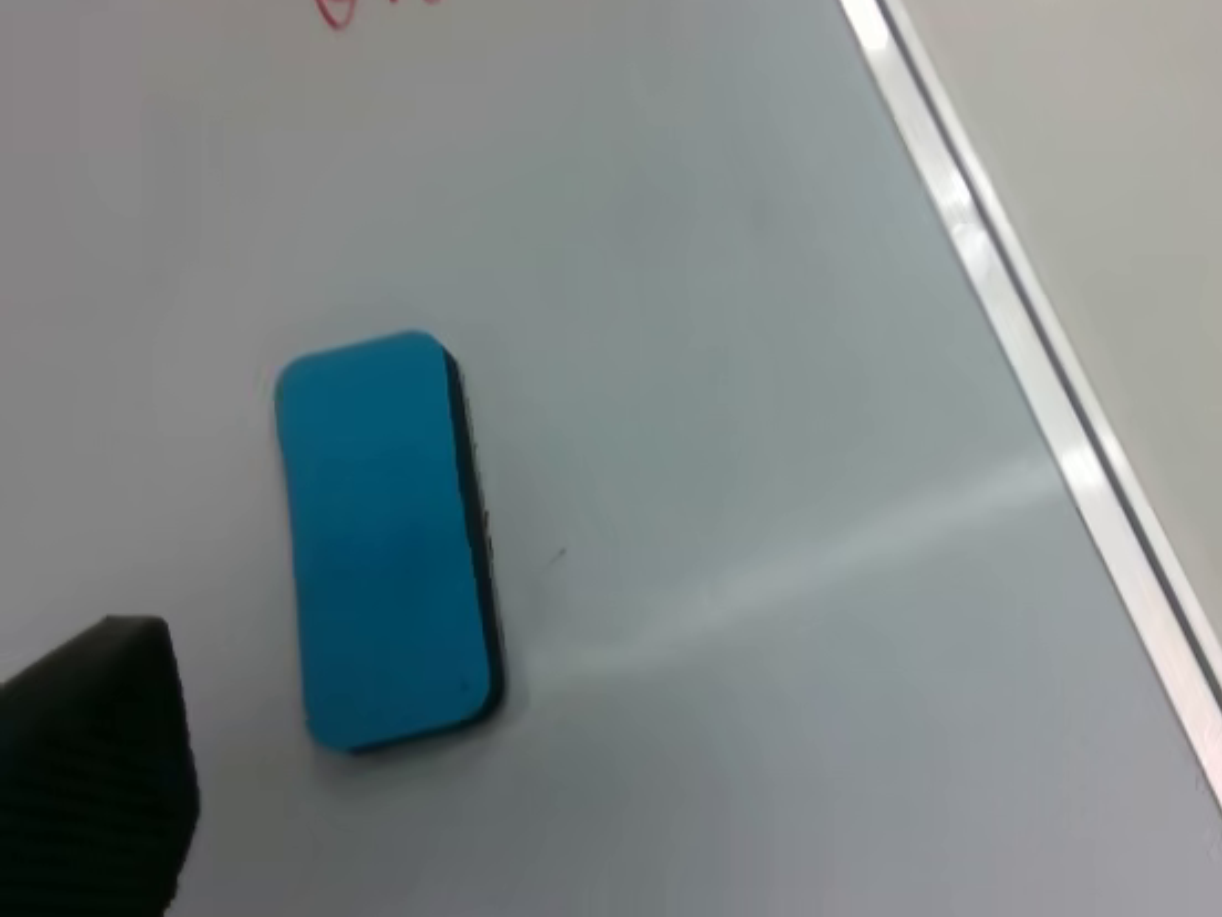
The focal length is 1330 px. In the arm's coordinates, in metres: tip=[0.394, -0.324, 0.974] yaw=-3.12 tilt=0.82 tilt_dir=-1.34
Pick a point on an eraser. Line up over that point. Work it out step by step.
Eraser: pixel (388, 537)
Spot straight below the gripper: (936, 905)
Gap right in the picture ≈ -0.148 m
Gap up in the picture ≈ 0.102 m
Picture right, in the arm's axes = (cos(yaw), sin(yaw)) = (cos(-3.12), sin(-3.12)) = (-1.000, -0.022)
Picture up, in the arm's axes = (-sin(yaw), cos(yaw)) = (0.022, -1.000)
Move = gap right × picture right + gap up × picture up = -0.148 × (-1.000, -0.022) + 0.102 × (0.022, -1.000) = (0.150, -0.099) m
Target = tip + move = (0.394, -0.324) + (0.150, -0.099) = (0.544, -0.423) m
Length of the move = √(0.150² + (-0.099)²) = 0.180 m
Lined up before moving (within 0.02 m)? 0.180 ≥ 0.02, so no
